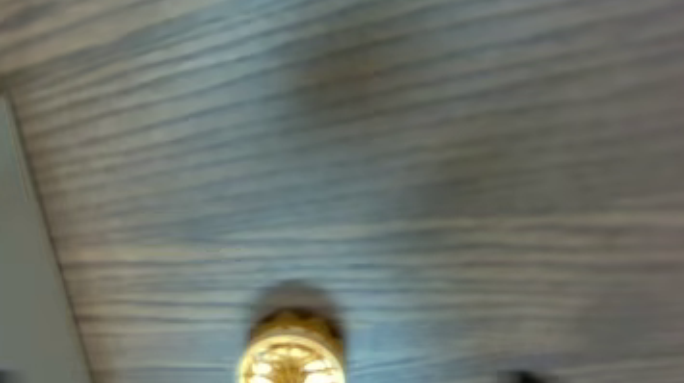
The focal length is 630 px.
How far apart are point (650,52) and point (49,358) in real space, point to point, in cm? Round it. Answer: 30
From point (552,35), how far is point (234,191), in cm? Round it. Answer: 15
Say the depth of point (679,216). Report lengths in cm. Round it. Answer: 29
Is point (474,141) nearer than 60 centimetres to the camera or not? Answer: Yes.
